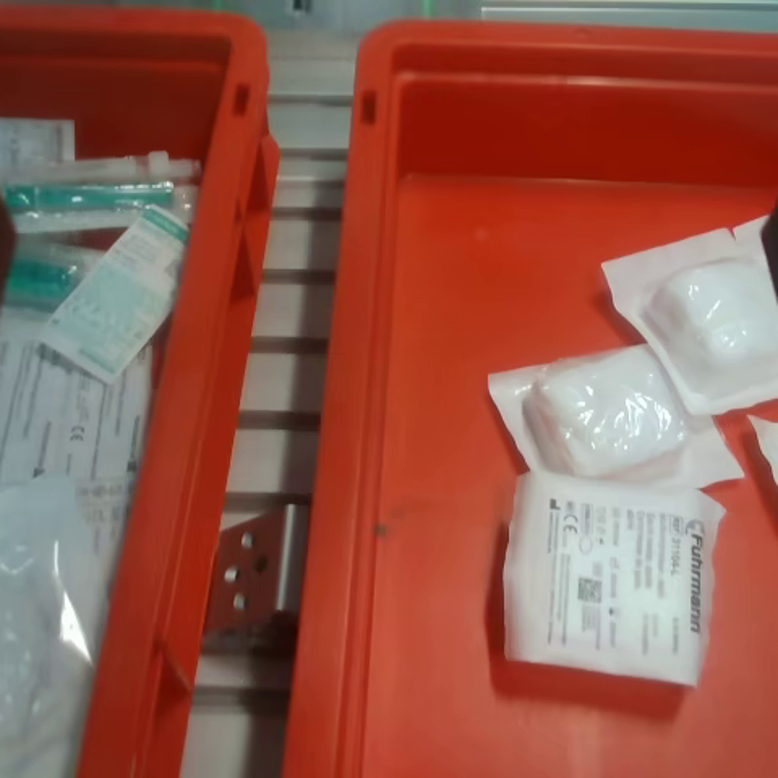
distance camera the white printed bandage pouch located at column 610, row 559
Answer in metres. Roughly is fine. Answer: around 0.36 metres
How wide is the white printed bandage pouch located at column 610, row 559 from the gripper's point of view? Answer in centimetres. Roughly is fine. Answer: around 7 centimetres
